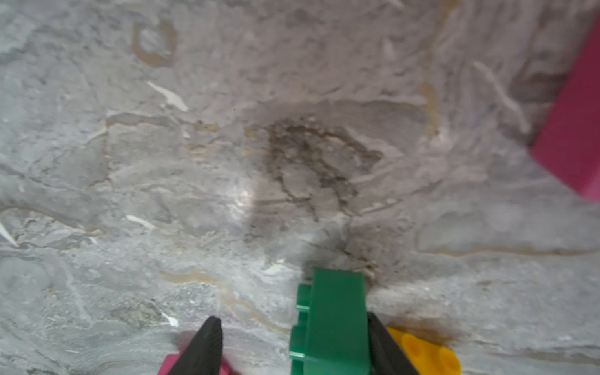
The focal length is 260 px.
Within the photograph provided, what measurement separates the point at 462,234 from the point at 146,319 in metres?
0.16

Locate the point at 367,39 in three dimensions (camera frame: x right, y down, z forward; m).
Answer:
(0.016, -0.033, 0.062)

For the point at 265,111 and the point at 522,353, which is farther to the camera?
the point at 522,353

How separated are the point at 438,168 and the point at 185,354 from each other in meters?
0.09

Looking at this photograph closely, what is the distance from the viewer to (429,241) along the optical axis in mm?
90

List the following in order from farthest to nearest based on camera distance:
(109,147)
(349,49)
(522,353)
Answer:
(522,353) → (109,147) → (349,49)

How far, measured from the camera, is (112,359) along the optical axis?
0.18 metres

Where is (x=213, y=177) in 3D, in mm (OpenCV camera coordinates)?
(-30, -3, 89)

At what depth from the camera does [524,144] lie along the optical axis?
7.0cm

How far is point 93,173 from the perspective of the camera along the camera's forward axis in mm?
95

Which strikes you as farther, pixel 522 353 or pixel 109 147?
pixel 522 353

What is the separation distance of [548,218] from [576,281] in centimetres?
2.8

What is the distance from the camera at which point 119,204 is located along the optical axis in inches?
3.99

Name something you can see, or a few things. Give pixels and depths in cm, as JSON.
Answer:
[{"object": "long green brick", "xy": [335, 336], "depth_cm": 8.3}]

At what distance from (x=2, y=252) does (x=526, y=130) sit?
9.01 inches

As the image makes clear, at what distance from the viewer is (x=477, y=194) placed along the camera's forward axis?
79 mm

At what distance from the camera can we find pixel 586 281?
0.09m

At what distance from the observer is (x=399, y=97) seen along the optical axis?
0.223 ft
